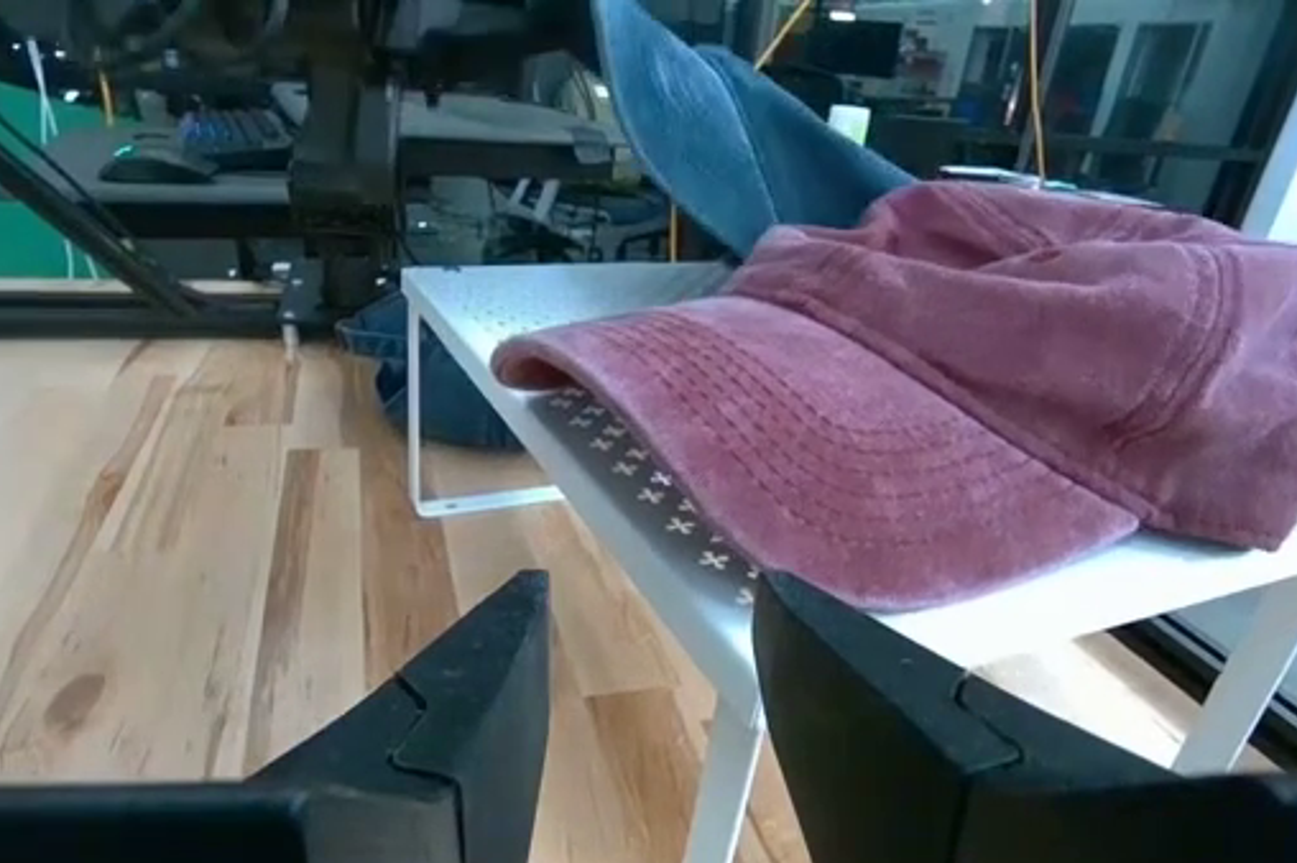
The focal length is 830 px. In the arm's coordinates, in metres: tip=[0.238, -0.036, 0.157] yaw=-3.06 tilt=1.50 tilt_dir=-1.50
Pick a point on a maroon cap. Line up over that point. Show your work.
Maroon cap: pixel (979, 384)
Spot straight below the gripper: below the picture
Offset right in the picture ≈ 0.089 m
Offset up in the picture ≈ 0.104 m
Picture right, in the arm's axes = (cos(yaw), sin(yaw)) = (cos(-3.06), sin(-3.06)) = (-0.997, -0.082)
Picture up, in the arm's axes = (-sin(yaw), cos(yaw)) = (0.082, -0.997)
Move = offset right × picture right + offset up × picture up = 0.089 × (-0.997, -0.082) + 0.104 × (0.082, -0.997) = (-0.080, -0.111) m
Goal = tip + move = (0.238, -0.036) + (-0.080, -0.111) = (0.158, -0.147) m
Length of the move = √((-0.080)² + (-0.111)²) = 0.137 m
Lined up before moving (within 0.02 m)? 0.137 ≥ 0.02, so no
